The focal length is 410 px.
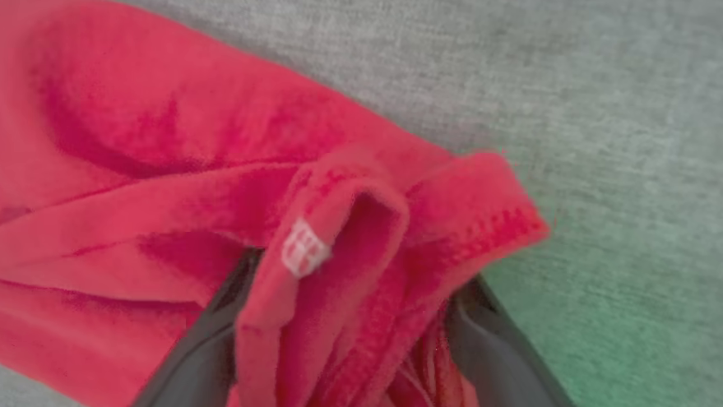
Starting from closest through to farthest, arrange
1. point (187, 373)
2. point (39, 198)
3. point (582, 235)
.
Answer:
point (187, 373), point (582, 235), point (39, 198)

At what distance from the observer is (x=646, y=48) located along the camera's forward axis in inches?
3.18

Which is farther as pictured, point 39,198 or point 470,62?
point 39,198

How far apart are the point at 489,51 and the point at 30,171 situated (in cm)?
12.4

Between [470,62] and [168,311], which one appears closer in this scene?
[470,62]

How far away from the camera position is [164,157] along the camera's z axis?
0.329 feet

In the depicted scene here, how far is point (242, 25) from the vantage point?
9.8cm

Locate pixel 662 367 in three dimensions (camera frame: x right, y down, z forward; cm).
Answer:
(6.2, 3.4, 8.7)

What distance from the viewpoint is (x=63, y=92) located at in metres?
0.101

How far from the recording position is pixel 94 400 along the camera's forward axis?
122mm

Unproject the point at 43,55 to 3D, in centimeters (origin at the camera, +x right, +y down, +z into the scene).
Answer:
(-8.3, -3.8, 9.9)

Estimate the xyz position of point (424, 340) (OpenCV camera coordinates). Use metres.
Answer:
(0.014, 0.030, 0.091)

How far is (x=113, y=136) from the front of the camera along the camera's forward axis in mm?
102

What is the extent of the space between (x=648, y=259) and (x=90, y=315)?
5.54 inches

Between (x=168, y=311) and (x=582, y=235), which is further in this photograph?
(x=168, y=311)

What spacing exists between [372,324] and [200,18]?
8.5cm

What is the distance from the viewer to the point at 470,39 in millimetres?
87

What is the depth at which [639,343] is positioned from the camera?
8.7 centimetres

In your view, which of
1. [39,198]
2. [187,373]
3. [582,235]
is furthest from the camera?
[39,198]

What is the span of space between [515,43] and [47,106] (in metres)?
0.117

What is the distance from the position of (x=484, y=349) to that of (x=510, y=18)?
0.067m

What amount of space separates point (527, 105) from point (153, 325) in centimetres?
11.0

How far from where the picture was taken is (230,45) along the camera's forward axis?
3.89 inches
